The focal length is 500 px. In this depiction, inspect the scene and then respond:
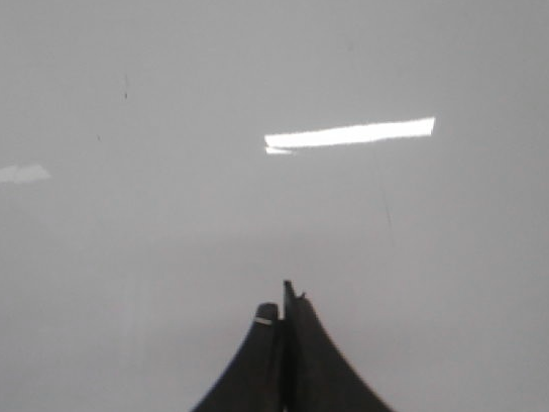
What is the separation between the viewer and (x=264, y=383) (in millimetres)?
80

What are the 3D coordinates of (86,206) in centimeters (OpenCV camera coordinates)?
(-13.5, 0.0, 36.0)

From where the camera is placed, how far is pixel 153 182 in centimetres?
35.6

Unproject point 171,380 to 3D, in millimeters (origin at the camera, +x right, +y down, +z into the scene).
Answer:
(-75, 126, 363)

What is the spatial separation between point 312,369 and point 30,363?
1.154 feet

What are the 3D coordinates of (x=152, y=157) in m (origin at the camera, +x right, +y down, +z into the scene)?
(-0.087, -0.035, 0.356)

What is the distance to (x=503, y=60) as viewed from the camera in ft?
1.102

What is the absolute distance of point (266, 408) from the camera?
7.5 centimetres

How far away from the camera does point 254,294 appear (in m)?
0.356

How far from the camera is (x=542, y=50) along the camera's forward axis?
0.334 meters

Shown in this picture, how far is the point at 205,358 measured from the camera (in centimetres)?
36.0

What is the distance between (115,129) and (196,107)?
0.198 feet

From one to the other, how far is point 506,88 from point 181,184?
0.233 metres

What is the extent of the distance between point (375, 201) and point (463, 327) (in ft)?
0.352

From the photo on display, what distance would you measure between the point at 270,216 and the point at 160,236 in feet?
0.264

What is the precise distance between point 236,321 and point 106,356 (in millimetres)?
99

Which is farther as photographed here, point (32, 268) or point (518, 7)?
point (32, 268)

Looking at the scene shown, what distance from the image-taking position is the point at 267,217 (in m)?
0.352

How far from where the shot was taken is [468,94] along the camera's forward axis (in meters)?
0.339
